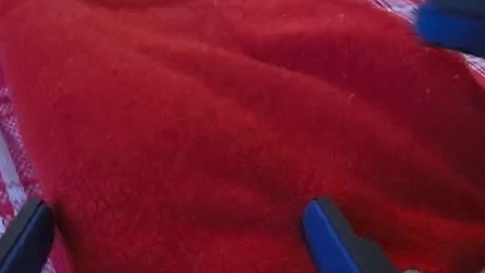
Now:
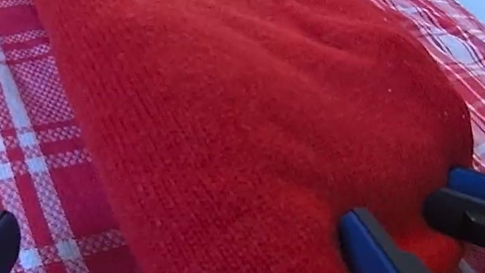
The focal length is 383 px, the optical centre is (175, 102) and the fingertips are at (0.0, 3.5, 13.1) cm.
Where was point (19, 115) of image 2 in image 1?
[7, 170]
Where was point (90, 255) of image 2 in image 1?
out of view
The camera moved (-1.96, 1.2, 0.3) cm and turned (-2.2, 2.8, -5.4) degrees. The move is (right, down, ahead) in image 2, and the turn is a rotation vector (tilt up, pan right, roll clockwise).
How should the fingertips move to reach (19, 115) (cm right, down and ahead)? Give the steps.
Same point in image 1: (7, 170)
Lens distortion: too large to triangulate
Depth by eye: about 16.0 cm
Right of the camera: about -6.9 cm
Down from the camera: about 0.6 cm
From the fingertips = (right, down, depth) - fingertips = (-6.9, 0.6, 16.0) - (0.0, 3.5, 13.1) = (-6.9, -2.9, 2.9) cm
If I closed now, would that point be between the fingertips? no
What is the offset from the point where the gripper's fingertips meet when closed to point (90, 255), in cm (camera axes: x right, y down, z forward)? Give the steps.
Same point in image 1: out of view, so can't triangulate
Depth by eye: about 12.4 cm
Right of the camera: about -3.0 cm
Down from the camera: about 5.4 cm
From the fingertips = (right, down, depth) - fingertips = (-3.0, 5.4, 12.4) - (0.0, 3.5, 13.1) = (-3.0, 1.9, -0.7) cm
If I closed now, would that point be between the fingertips? maybe
